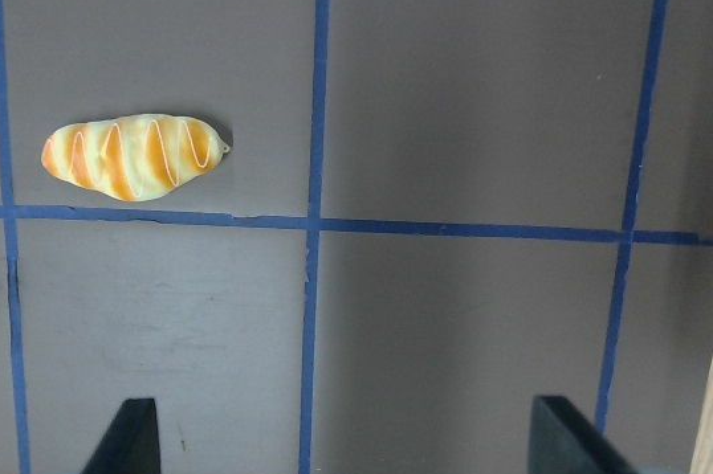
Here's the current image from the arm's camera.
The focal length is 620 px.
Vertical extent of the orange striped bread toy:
3.8 cm
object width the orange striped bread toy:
5.9 cm
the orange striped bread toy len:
13.3 cm
